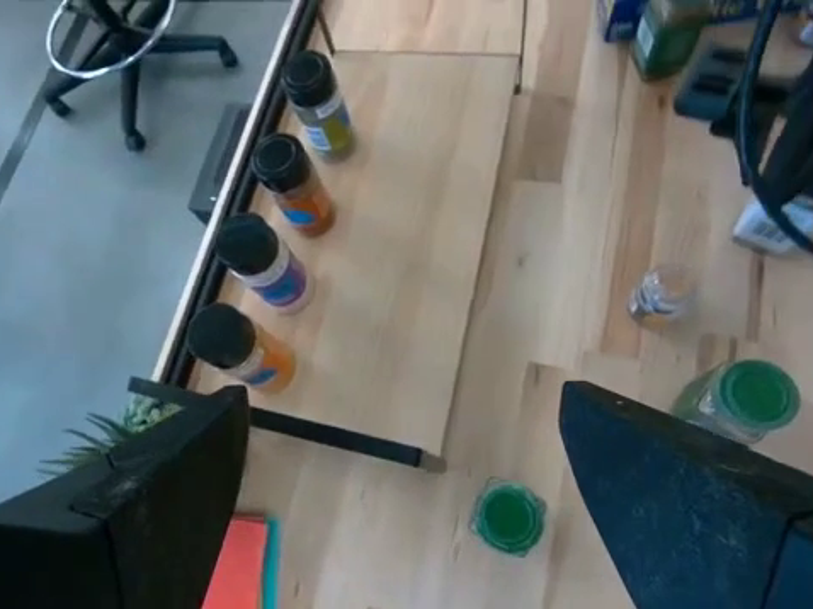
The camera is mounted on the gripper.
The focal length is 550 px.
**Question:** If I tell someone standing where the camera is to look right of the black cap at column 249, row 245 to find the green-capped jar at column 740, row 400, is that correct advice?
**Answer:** yes

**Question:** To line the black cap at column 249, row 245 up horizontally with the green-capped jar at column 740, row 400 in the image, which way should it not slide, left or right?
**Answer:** left

